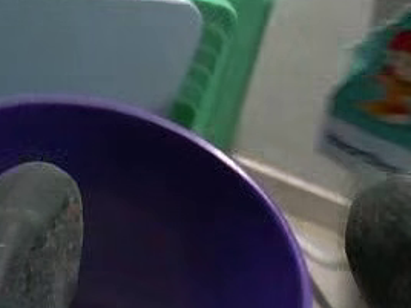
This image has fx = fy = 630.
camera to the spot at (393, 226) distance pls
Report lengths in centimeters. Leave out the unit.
8.9

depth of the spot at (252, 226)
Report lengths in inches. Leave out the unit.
19.3

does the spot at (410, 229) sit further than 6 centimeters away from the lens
Yes.

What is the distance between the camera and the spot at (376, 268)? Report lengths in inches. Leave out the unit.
3.7

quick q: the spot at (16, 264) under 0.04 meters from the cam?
No.

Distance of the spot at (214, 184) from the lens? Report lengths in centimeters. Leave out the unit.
50.8

